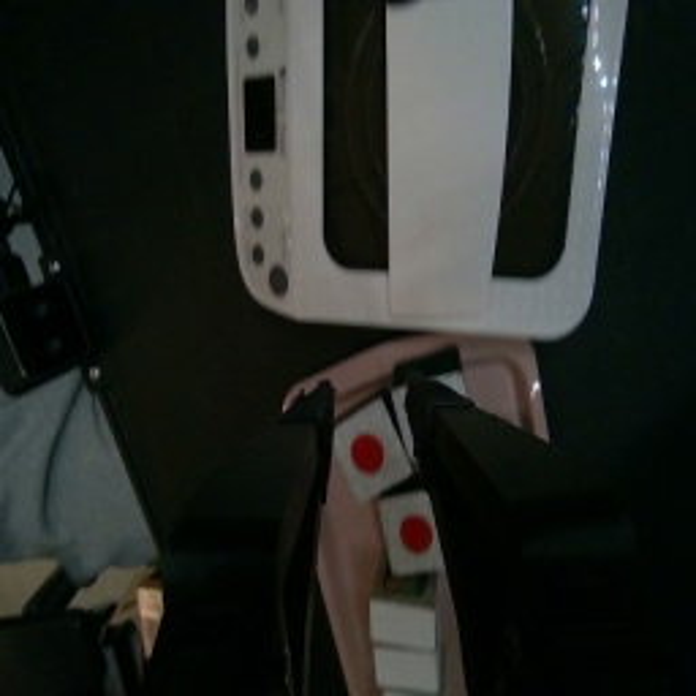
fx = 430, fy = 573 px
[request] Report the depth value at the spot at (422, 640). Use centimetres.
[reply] around 23.9 cm
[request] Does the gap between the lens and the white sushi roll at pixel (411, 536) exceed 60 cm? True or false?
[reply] false
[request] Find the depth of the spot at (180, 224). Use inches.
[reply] around 10.6 in
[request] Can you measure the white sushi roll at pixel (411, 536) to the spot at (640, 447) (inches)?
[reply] around 5.3 in
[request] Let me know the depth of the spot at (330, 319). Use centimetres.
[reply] around 25.3 cm
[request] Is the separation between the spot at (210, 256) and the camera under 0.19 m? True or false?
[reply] false
